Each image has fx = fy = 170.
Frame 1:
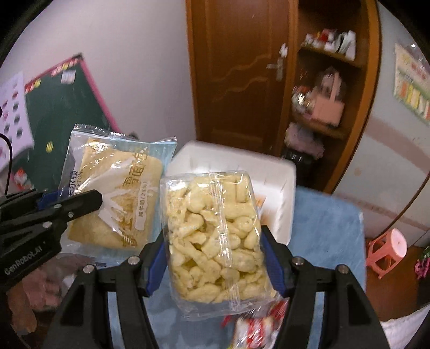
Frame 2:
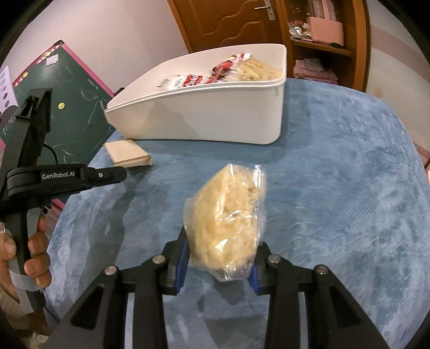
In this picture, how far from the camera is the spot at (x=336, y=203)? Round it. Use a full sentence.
The spot at (x=336, y=203) lies at roughly 0.13 m from the camera.
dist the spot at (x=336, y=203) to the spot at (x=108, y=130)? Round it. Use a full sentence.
The spot at (x=108, y=130) lies at a distance from the spot at (x=336, y=203) of about 0.75 m.
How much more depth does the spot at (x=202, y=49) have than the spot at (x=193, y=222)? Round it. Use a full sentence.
The spot at (x=202, y=49) is more remote from the camera than the spot at (x=193, y=222) by 1.01 m.
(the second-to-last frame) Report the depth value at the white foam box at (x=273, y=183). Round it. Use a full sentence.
Looking through the camera, the white foam box at (x=273, y=183) is about 0.46 m away.
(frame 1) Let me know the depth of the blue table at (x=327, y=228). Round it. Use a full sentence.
The camera sees the blue table at (x=327, y=228) at a depth of 0.35 m.
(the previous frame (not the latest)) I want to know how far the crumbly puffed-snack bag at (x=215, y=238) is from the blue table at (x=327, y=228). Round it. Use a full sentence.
The estimated distance from the blue table at (x=327, y=228) to the crumbly puffed-snack bag at (x=215, y=238) is 0.40 m.
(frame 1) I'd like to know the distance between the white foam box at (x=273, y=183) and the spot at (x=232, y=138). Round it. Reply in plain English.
Straight-line distance, the white foam box at (x=273, y=183) to the spot at (x=232, y=138): 1.29 m.
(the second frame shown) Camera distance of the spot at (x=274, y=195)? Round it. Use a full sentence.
The spot at (x=274, y=195) has a depth from the camera of 0.15 m.
